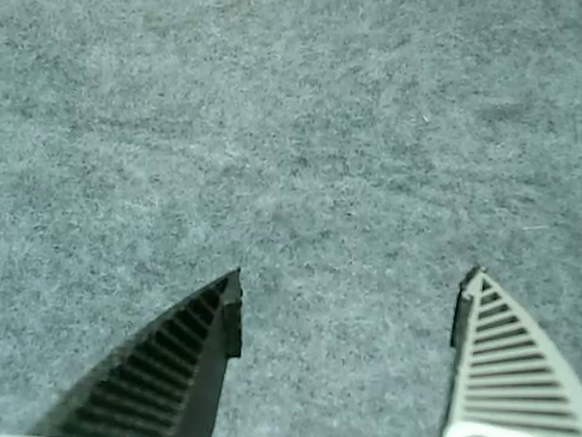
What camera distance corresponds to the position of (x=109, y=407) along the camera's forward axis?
0.279 ft

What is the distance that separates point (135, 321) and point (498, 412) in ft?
0.399

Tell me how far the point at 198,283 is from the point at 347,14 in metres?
0.112

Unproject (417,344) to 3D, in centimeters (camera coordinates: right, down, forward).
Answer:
(3.8, 3.8, 16.6)

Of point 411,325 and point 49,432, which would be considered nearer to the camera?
point 49,432

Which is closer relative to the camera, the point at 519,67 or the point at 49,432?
the point at 49,432

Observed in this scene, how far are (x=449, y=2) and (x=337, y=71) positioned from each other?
0.049 m

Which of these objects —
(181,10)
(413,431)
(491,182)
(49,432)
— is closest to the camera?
(49,432)

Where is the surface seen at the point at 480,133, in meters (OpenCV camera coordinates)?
(0.064, -0.029, 0.184)

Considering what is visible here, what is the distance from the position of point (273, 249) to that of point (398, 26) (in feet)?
0.309

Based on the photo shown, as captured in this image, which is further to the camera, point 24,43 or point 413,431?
point 24,43

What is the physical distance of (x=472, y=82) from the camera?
190 millimetres

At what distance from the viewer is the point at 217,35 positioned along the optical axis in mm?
202

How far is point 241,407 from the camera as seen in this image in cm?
16.2

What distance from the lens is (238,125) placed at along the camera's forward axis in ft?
0.625

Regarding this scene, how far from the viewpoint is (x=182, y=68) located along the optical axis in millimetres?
199

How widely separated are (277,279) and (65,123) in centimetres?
9.8

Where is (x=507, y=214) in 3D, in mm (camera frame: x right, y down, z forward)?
(69, -1, 176)

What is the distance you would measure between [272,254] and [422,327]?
2.02 inches

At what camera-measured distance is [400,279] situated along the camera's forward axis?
172 mm

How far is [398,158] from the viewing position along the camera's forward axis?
0.183 m

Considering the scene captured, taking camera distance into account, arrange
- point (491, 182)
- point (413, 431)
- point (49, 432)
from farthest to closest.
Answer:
1. point (491, 182)
2. point (413, 431)
3. point (49, 432)

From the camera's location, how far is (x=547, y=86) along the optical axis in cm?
18.7
